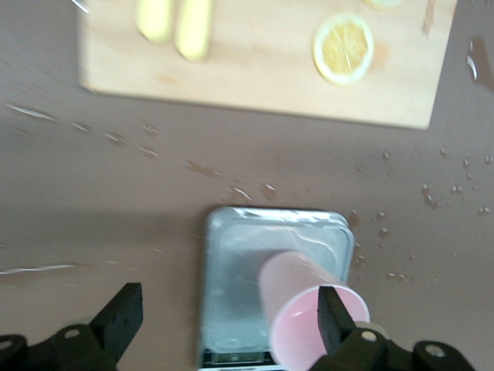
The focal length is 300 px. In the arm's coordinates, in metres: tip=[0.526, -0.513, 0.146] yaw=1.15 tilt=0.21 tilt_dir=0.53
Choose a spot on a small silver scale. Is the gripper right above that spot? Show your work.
Small silver scale: pixel (232, 285)
Spot straight below the gripper: (216, 229)
Error right in the image: about 0.013 m
Error up in the image: about -0.057 m
Image right, in the arm's axes = (cos(yaw), sin(yaw)) = (cos(1.15), sin(1.15)) = (0.408, 0.913)
Image up, in the arm's axes = (-sin(yaw), cos(yaw)) = (-0.913, 0.408)
Move = error right * image right + error up * image up = 0.013 * (0.408, 0.913) + (-0.057) * (-0.913, 0.408) = (0.057, -0.011) m
New position = tip + move = (0.526, -0.513) + (0.057, -0.011) = (0.583, -0.524) m
Distance to move = sqrt(0.057^2 + (-0.011)^2) = 0.058 m
Lined up (within 0.02 m)? 0.058 >= 0.02, so no
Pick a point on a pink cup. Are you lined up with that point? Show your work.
Pink cup: pixel (300, 304)
Spot straight below the gripper: (216, 229)
Error right in the image: about 0.055 m
Error up in the image: about -0.035 m
Image right, in the arm's axes = (cos(yaw), sin(yaw)) = (cos(1.15), sin(1.15)) = (0.408, 0.913)
Image up, in the arm's axes = (-sin(yaw), cos(yaw)) = (-0.913, 0.408)
Move = error right * image right + error up * image up = 0.055 * (0.408, 0.913) + (-0.035) * (-0.913, 0.408) = (0.054, 0.036) m
New position = tip + move = (0.526, -0.513) + (0.054, 0.036) = (0.580, -0.477) m
Distance to move = sqrt(0.054^2 + 0.036^2) = 0.065 m
Lined up (within 0.02 m)? 0.065 >= 0.02, so no
